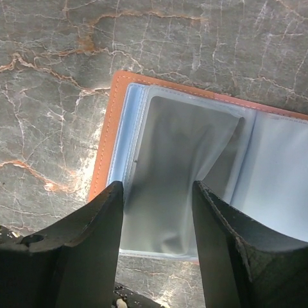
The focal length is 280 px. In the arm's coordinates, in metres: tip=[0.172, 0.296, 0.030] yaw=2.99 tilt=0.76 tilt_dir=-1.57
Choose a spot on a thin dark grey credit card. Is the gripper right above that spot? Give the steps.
Thin dark grey credit card: pixel (178, 141)
Where the gripper would land: (161, 180)
Gap right in the image ≈ 0.011 m
Gap up in the image ≈ 0.024 m
Image right, in the arm's axes = (cos(yaw), sin(yaw)) = (cos(2.99), sin(2.99)) = (-0.989, 0.151)
Image up, in the arm's axes = (-sin(yaw), cos(yaw)) = (-0.151, -0.989)
Move = gap right * image right + gap up * image up = 0.011 * (-0.989, 0.151) + 0.024 * (-0.151, -0.989) = (-0.015, -0.022) m
Goal = tip + move = (0.172, 0.296) + (-0.015, -0.022) = (0.157, 0.274) m
Length of the move = sqrt((-0.015)^2 + (-0.022)^2) = 0.027 m
Lined up (within 0.02 m)? 0.027 >= 0.02, so no
